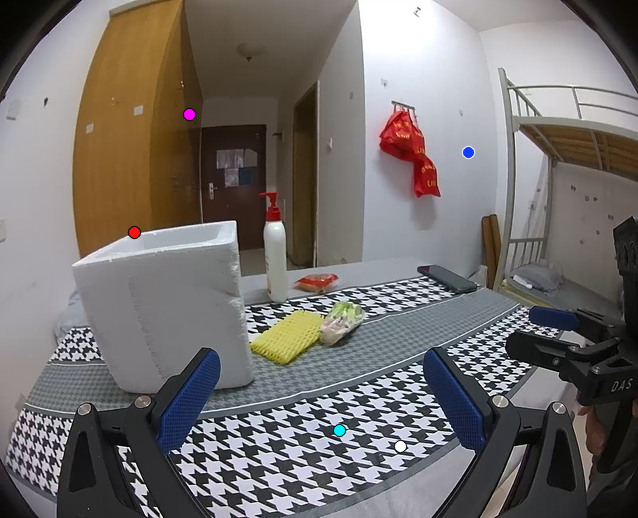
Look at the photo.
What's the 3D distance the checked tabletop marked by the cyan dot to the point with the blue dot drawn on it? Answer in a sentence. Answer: The segment joining the checked tabletop marked by the cyan dot and the point with the blue dot drawn on it has a length of 2255 mm.
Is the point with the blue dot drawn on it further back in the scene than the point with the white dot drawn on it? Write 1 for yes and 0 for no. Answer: 1
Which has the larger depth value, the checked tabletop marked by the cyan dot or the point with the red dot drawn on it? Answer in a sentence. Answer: Of the checked tabletop marked by the cyan dot and the point with the red dot drawn on it, the one with the larger depth is the point with the red dot drawn on it.
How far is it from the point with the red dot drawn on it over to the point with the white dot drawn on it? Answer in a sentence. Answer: As the crow flies, the point with the red dot drawn on it to the point with the white dot drawn on it is 1520 mm.
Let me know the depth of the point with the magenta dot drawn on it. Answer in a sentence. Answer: The camera's distance to the point with the magenta dot drawn on it comes out to 1956 mm.
